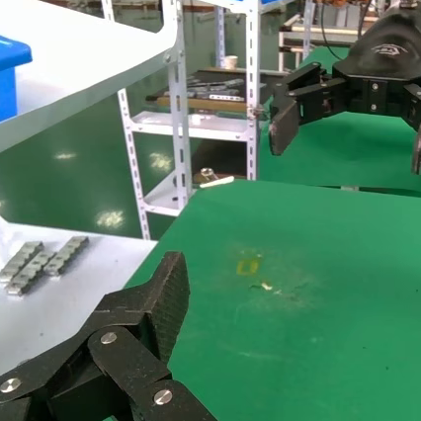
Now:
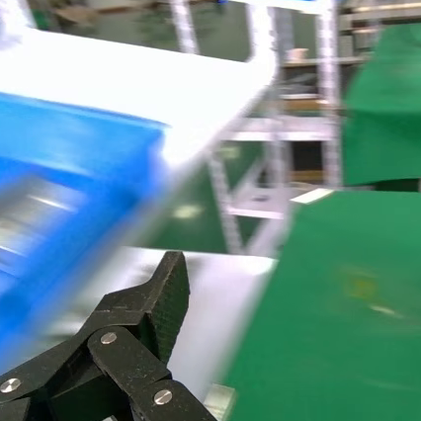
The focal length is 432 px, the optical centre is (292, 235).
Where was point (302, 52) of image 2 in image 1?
[234, 60]
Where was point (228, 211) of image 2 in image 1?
[141, 207]
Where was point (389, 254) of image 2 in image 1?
[283, 238]
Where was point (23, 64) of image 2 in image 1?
out of view
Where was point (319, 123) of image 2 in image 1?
[241, 124]
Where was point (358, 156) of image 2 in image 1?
[275, 159]
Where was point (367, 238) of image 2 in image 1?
[263, 222]
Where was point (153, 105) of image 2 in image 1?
[40, 56]
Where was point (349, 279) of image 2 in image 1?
[238, 257]
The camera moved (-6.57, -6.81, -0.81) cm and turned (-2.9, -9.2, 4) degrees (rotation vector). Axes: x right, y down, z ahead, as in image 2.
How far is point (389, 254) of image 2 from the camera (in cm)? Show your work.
Same point in image 1: (283, 238)
Lens distortion: small
Without the rotation = (283, 238) rotated by (2.9, 9.2, -4) degrees = (352, 214)
Shift in y = 214 - 254 = -40 px
Pixels from centre = 214 - 235 = -21 px
Depth = (focal length * move down - pixels from centre * move ahead) / shift = (432 * (-6.81) - (-21) * (-0.81)) / (-40) = (-2941.92 - 17.01) / (-40) = -2958.93 / (-40) = 74.0 cm
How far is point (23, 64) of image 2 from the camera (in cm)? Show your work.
Same point in image 1: out of view, so can't triangulate
Depth ~ 77.4 cm
